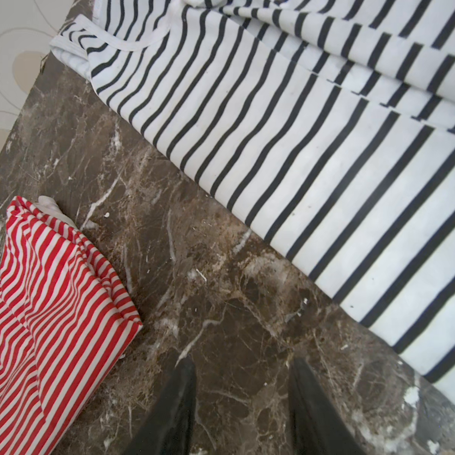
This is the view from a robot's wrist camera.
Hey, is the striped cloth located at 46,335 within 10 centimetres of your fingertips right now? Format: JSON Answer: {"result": false}
